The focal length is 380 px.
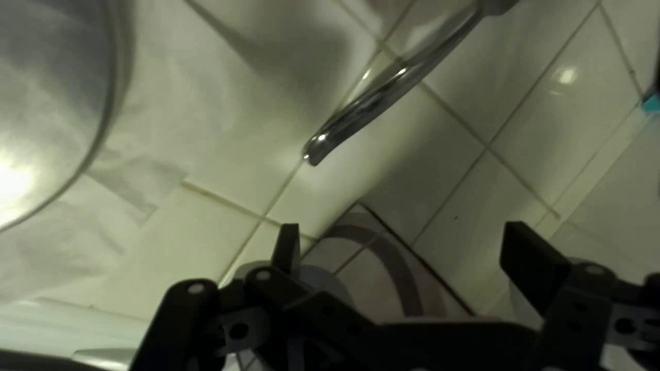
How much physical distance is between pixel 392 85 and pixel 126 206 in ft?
0.489

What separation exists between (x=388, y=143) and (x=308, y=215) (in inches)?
2.53

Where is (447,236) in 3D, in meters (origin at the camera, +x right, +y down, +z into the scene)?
(0.087, 0.037, 0.288)

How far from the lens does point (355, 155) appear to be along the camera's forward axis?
0.221 meters

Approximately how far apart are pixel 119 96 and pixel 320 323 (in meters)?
0.133

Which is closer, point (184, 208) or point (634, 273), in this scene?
point (184, 208)

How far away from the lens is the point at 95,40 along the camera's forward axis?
132 millimetres

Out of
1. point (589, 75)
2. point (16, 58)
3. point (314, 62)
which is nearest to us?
point (16, 58)

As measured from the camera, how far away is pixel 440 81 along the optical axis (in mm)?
222

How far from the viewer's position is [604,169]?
0.331 meters

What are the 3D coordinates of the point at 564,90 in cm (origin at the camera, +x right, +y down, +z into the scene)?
(16.3, -6.8, 26.6)

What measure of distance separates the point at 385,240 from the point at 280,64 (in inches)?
4.09

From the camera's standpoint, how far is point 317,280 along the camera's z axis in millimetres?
207

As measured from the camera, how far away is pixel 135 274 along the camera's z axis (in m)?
0.199

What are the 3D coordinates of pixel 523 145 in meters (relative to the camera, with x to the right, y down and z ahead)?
(0.139, -0.031, 0.275)

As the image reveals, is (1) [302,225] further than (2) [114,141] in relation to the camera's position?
Yes

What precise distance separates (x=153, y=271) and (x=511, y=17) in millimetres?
247

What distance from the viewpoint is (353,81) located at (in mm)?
200

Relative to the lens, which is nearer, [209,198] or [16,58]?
[16,58]

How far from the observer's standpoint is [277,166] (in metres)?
0.204

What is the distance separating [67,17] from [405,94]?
157 mm

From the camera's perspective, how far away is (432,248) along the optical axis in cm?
28.7

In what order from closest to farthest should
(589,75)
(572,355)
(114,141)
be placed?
(572,355), (114,141), (589,75)
